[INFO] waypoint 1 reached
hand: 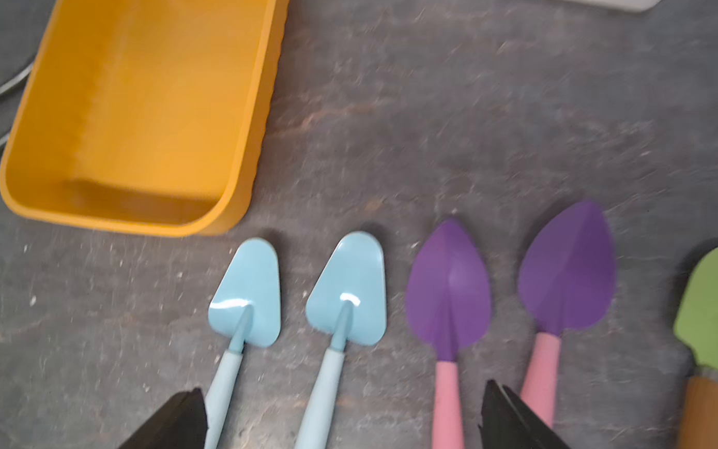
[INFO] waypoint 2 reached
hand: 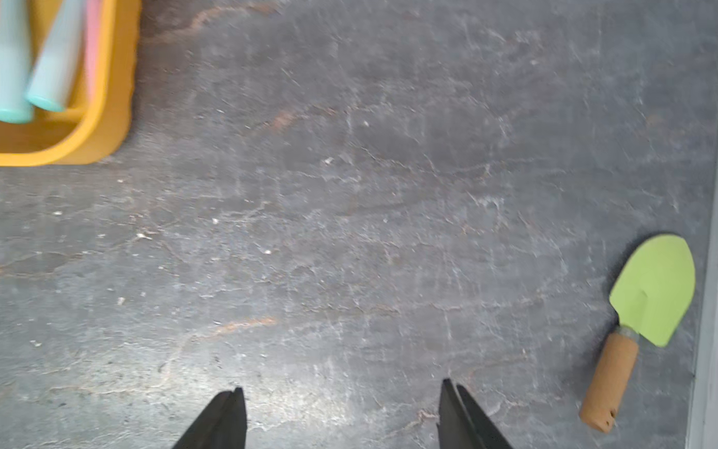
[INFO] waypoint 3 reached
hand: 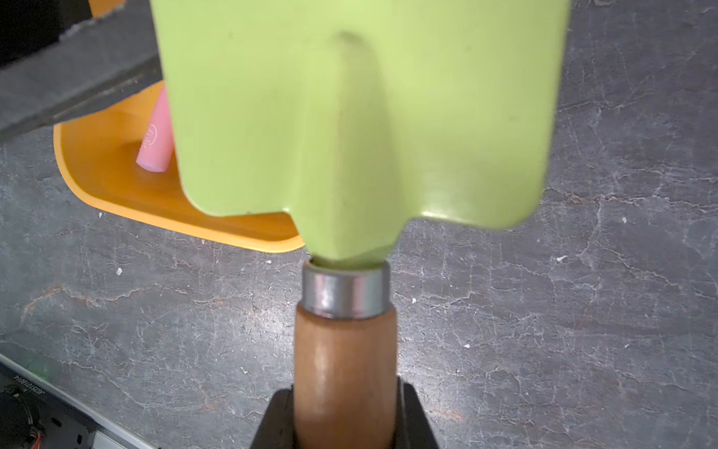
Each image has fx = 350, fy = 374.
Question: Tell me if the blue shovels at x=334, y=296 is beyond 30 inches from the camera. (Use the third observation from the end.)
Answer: no

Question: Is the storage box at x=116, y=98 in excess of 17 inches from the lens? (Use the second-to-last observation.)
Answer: no

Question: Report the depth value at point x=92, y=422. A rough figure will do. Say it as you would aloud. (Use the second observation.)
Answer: eleven inches

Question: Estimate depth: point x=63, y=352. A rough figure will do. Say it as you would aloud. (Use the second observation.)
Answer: eleven inches

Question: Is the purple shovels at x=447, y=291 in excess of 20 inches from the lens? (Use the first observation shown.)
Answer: no

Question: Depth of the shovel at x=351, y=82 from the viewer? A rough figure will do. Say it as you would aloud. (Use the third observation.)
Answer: two inches

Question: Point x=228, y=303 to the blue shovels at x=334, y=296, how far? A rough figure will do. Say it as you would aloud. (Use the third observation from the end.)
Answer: four inches

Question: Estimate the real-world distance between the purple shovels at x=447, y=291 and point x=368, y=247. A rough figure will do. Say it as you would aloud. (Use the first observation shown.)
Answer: three inches

